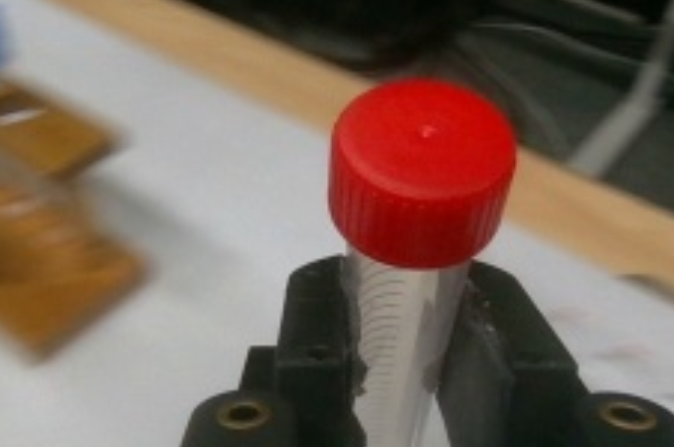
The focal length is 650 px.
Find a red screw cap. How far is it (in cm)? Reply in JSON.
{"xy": [424, 147], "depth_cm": 5.9}
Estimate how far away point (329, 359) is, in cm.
7.4
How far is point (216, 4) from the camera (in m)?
1.508
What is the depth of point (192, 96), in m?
0.427
